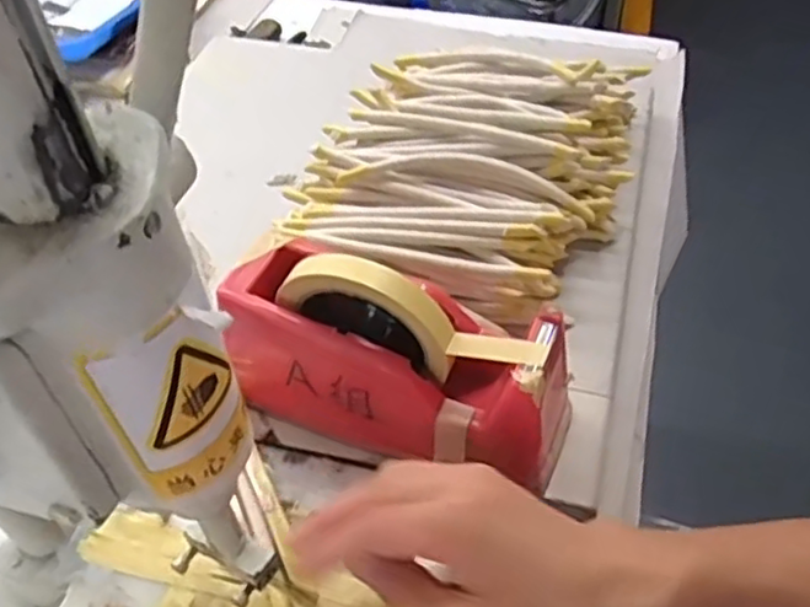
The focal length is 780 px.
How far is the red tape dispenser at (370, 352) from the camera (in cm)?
44.8
